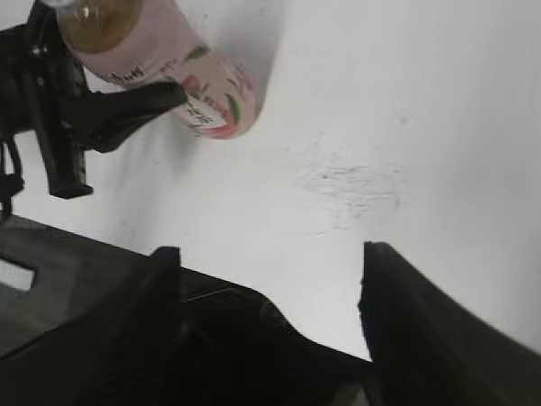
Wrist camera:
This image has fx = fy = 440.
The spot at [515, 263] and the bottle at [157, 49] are 277 millimeters apart.
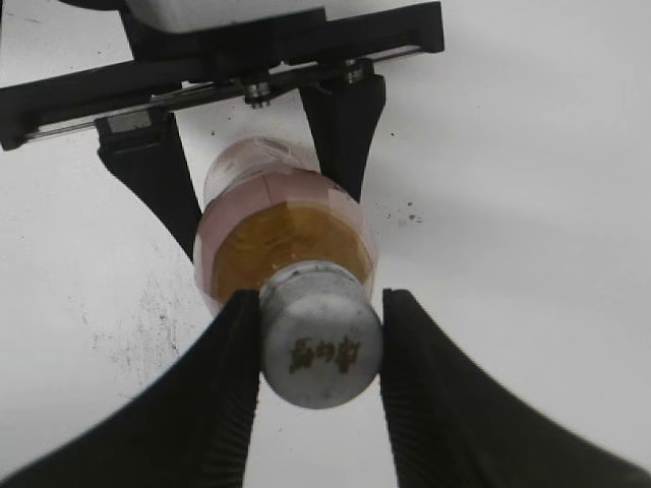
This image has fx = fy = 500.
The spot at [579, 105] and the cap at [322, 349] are 315 millimeters apart.
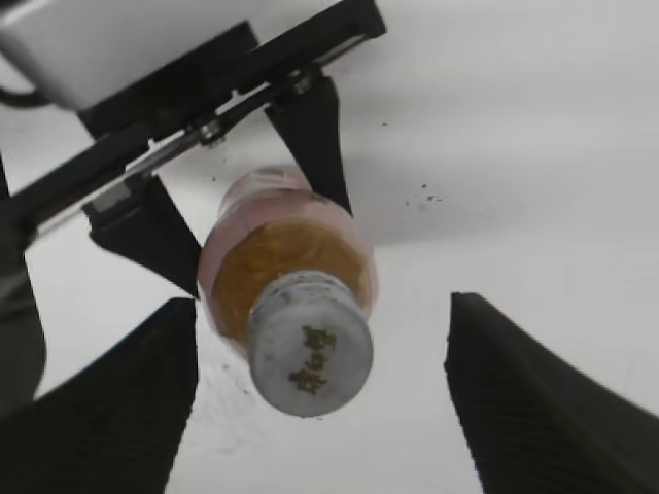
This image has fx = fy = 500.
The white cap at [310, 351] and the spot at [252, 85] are 106 millimeters apart.
